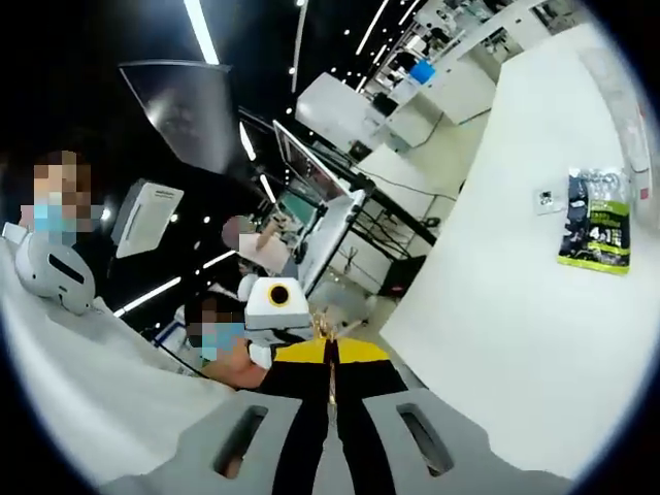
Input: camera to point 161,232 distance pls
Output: Its depth is about 228.0 centimetres.
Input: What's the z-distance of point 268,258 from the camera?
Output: The camera is 204.4 centimetres from point 268,258.
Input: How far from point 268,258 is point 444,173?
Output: Roughly 202.5 centimetres in a straight line.
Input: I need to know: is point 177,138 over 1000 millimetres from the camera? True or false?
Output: False
